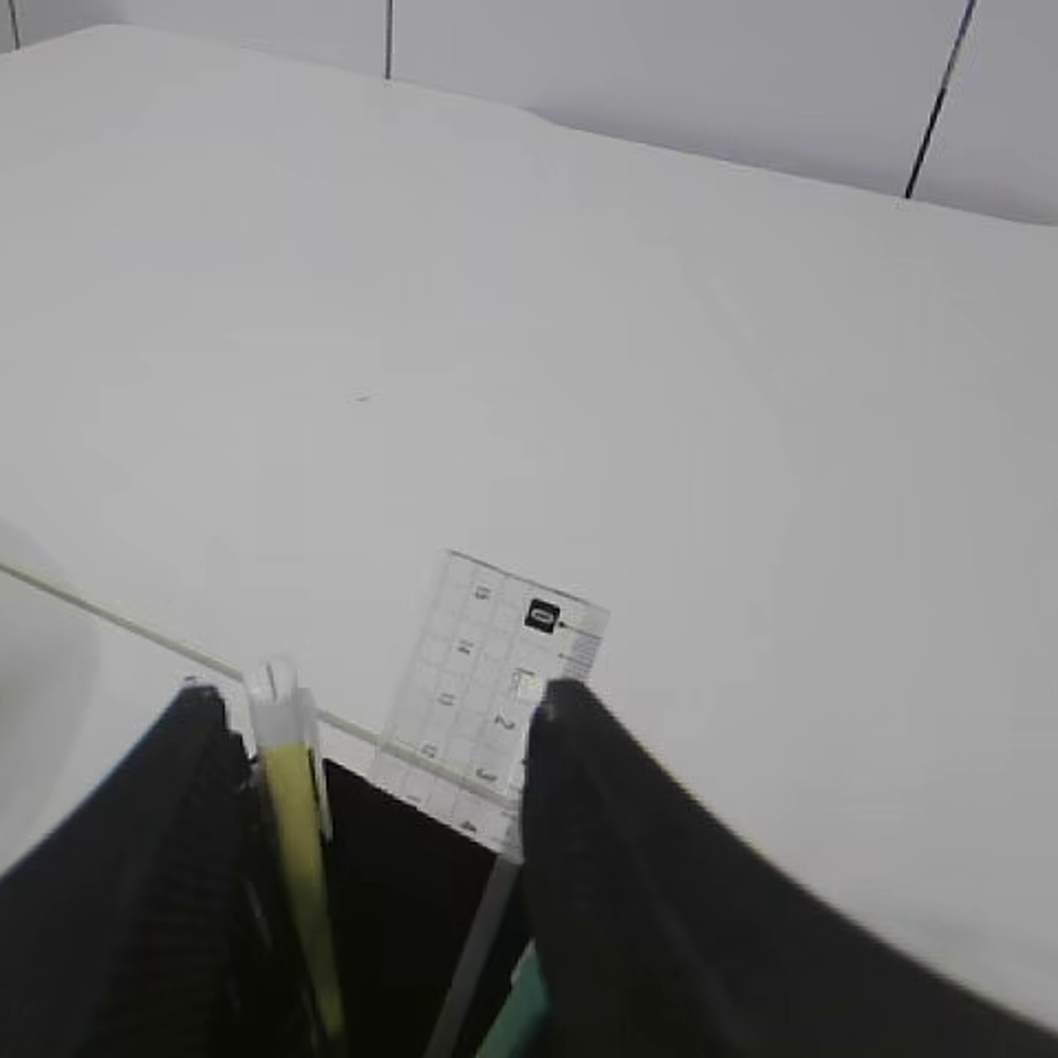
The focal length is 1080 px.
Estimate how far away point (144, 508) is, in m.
0.43
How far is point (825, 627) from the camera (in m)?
0.39
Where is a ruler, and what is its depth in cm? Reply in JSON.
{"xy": [505, 633], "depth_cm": 18.3}
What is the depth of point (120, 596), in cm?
38.4
